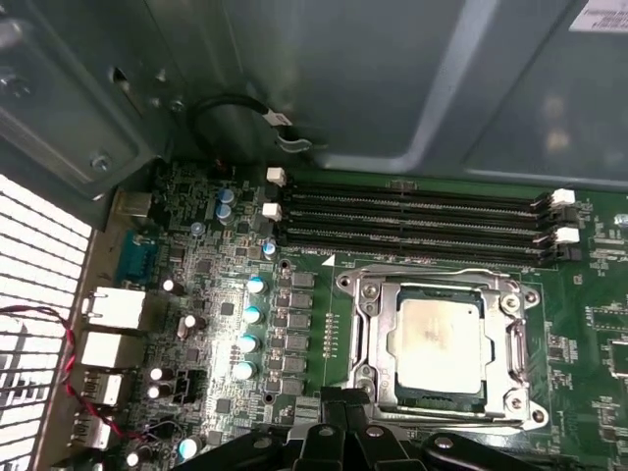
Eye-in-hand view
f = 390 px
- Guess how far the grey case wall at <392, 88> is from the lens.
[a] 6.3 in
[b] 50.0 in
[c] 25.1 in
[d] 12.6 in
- a
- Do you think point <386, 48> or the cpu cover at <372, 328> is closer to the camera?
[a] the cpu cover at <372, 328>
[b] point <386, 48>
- b
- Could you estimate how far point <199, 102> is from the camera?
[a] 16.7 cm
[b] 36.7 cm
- a
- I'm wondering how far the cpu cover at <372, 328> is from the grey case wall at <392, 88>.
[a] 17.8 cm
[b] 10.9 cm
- b
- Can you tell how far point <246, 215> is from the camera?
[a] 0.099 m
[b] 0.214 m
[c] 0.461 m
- b
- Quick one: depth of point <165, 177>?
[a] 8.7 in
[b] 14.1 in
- a
